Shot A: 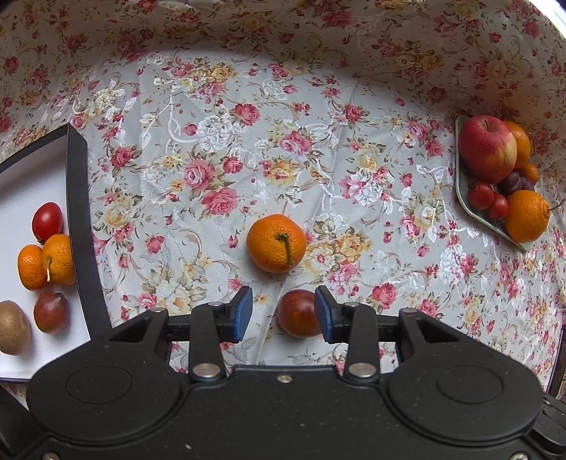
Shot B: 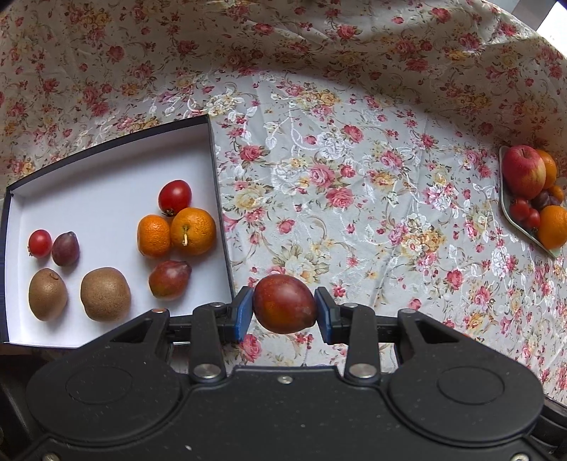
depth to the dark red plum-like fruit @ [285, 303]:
13.4 centimetres
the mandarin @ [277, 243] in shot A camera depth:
18.1 centimetres
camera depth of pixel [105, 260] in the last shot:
23.4 centimetres
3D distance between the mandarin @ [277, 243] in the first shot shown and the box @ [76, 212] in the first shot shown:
16.4 centimetres
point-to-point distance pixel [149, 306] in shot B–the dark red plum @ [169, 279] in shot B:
4.9 centimetres
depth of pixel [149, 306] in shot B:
22.6 centimetres
